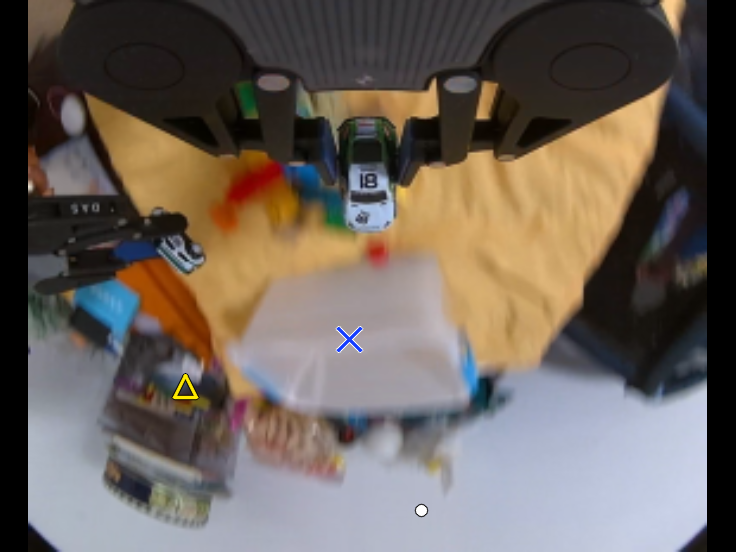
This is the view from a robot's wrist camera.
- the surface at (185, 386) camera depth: 21.5 inches
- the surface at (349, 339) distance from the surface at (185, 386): 19.7 inches
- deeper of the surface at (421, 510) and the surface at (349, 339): the surface at (421, 510)
